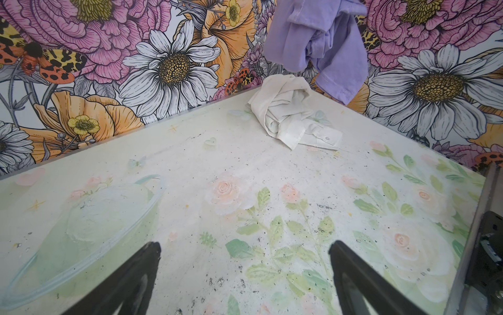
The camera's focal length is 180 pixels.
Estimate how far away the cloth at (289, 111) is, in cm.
59.4
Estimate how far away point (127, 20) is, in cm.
42.7
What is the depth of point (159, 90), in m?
0.557
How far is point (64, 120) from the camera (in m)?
0.453
